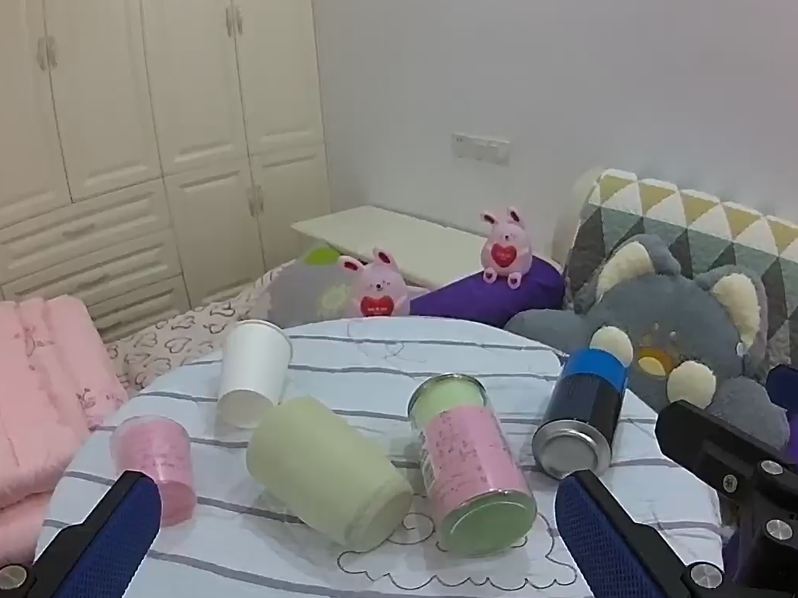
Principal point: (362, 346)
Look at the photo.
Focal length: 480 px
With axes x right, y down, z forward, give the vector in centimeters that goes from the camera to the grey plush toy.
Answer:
(57.5, -2.5, 74.1)
